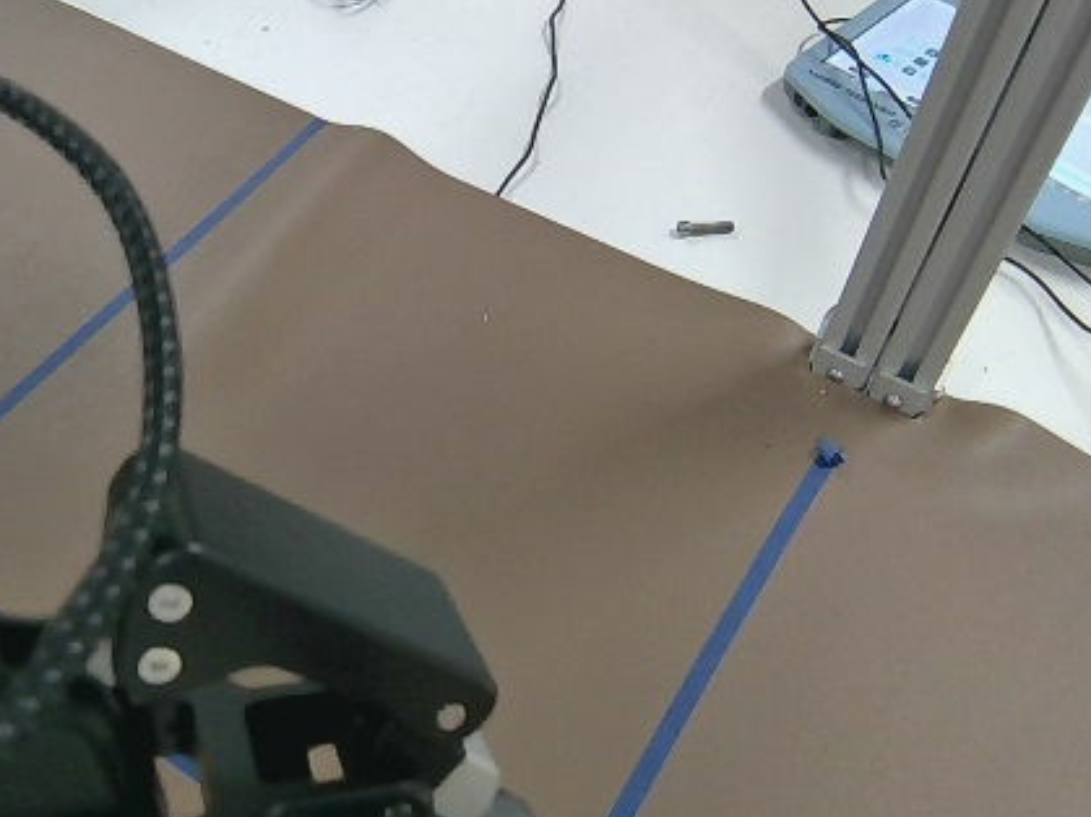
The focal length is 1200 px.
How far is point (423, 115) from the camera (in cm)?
99.1
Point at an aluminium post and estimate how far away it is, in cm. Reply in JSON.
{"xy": [964, 178], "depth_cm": 54.7}
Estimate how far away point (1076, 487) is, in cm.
63.3
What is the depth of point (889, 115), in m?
0.94
